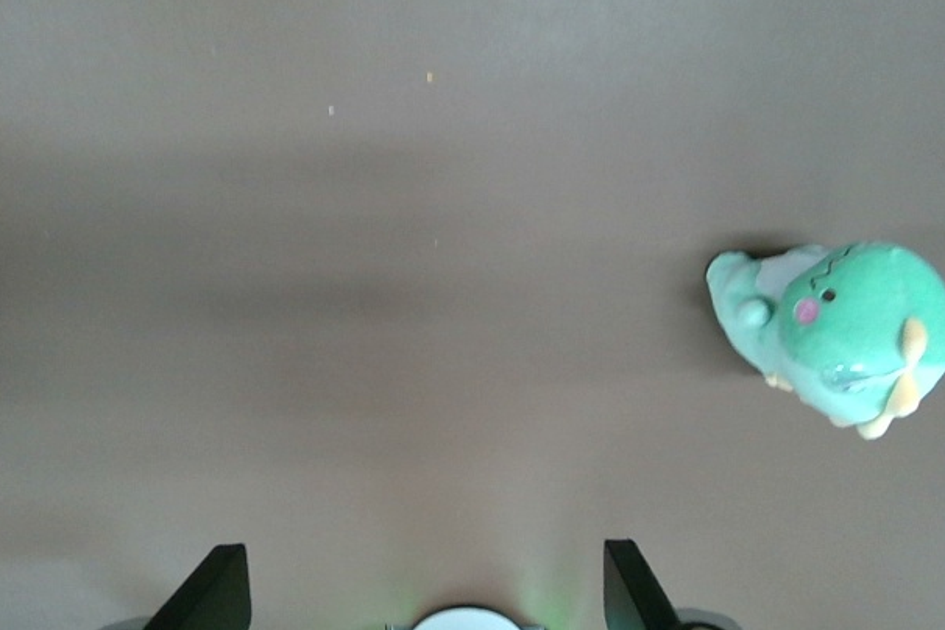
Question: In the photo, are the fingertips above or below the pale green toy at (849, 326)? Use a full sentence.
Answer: In the photo, the fingertips are below the pale green toy at (849, 326).

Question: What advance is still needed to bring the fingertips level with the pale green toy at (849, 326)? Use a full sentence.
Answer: Along the tool axis, the pale green toy at (849, 326) sits beyond the tool tip by 22.0 centimetres.

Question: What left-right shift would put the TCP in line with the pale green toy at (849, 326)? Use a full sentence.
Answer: For the fingers to line up with the pale green toy at (849, 326), the hand should shift 25.6 centimetres to the right.

